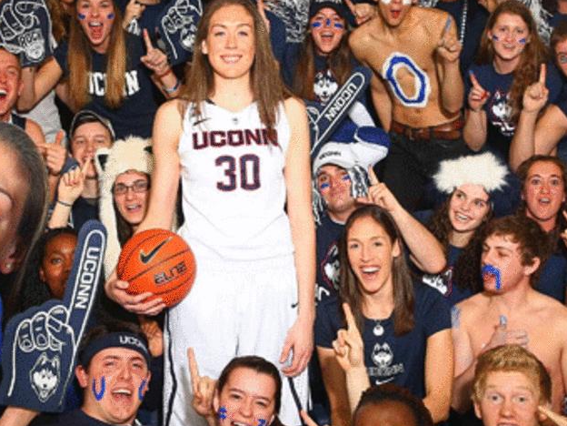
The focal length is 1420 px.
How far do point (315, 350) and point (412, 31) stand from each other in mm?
2055

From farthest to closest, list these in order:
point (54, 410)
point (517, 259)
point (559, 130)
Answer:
1. point (559, 130)
2. point (517, 259)
3. point (54, 410)

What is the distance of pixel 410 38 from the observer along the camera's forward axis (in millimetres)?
6479

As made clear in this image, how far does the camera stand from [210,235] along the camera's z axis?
4.53 m

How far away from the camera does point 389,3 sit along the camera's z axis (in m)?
6.44

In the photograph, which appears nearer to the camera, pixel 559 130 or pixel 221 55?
pixel 221 55

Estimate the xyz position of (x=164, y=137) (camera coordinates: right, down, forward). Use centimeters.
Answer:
(-38, -24, 458)

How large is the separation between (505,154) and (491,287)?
1.30m

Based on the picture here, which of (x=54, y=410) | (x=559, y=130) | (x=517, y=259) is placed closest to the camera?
(x=54, y=410)

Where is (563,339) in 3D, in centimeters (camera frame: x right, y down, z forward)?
(98, 44, 497)

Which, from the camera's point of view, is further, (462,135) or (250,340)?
(462,135)

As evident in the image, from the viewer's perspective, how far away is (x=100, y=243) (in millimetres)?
4399

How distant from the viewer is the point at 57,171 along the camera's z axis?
5.33m

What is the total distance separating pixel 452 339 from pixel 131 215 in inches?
51.4

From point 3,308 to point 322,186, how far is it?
1293 mm

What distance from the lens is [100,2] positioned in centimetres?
622

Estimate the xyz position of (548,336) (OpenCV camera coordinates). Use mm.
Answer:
(926, 430, 4980)

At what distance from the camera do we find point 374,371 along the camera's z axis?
189 inches

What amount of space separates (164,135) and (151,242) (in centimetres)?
37

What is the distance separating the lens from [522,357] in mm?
4389

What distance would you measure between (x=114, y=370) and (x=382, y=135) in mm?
2025

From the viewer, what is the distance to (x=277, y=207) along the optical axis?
4574 mm
